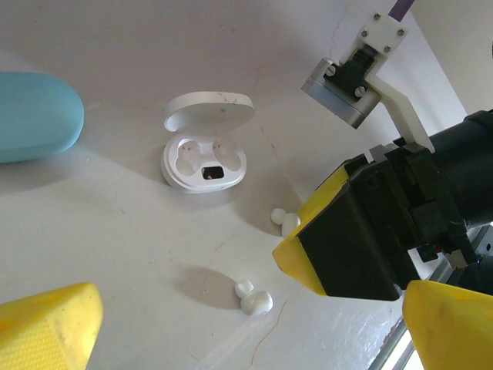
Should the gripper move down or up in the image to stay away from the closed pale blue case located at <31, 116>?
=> down
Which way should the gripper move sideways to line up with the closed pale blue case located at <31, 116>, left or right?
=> left
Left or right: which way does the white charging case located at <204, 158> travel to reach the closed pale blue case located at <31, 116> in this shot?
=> left
